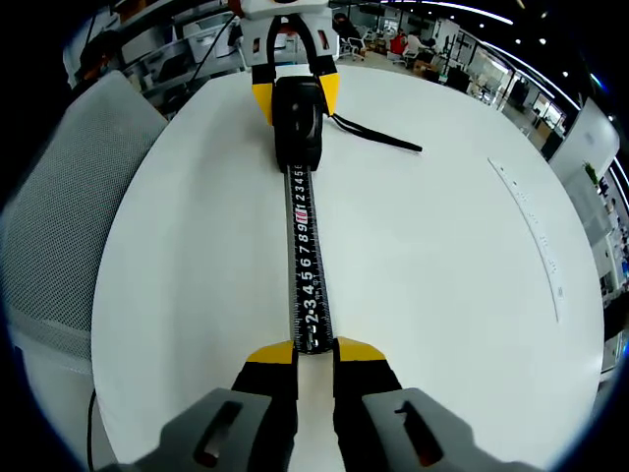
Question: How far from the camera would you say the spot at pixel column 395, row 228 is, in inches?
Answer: 7

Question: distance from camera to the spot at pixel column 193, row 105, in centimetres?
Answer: 30

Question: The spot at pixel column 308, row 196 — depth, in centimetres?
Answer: 17

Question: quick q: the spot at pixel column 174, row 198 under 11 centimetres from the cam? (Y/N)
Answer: N

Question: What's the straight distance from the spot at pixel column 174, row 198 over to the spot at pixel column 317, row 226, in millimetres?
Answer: 157

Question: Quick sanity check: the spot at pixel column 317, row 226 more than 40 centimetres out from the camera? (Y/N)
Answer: N

